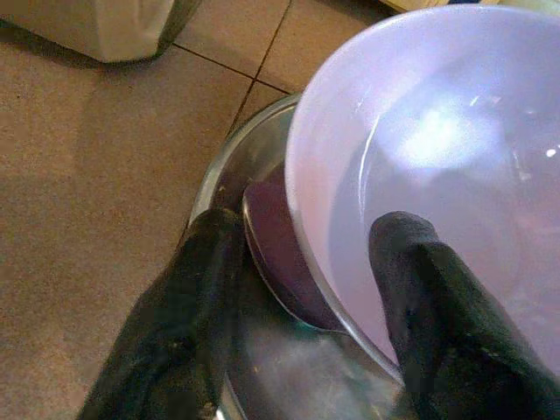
1. For the log: distance between pixel (x=416, y=296) and pixel (x=176, y=305)?
[1] 0.047 m
[2] 0.081 m
1
2. How far does pixel (x=416, y=296) lie from the point of view of this shot?
[1] 0.019 m
[2] 0.010 m
[3] 0.071 m
[4] 0.037 m
3
3. Compute the depth of pixel (x=176, y=305) in camera coordinates.
[1] 0.023 m
[2] 0.014 m
[3] 0.038 m
[4] 0.062 m
4
4. how far away is pixel (x=62, y=206) from the camera in this shot
[1] 0.134 m
[2] 0.217 m
[3] 0.050 m
[4] 0.082 m
1
5. I'd like the distance from the camera to pixel (x=529, y=209).
[1] 0.078 m
[2] 0.149 m
[3] 0.286 m
2
6. Could you check which is nearer to the camera, pixel (x=228, y=265) or pixel (x=262, y=354)?
[1] pixel (x=262, y=354)
[2] pixel (x=228, y=265)
2
7. What depth does the camera see pixel (x=295, y=206) at?
[1] 0.058 m
[2] 0.018 m
[3] 0.106 m
[4] 0.032 m
3
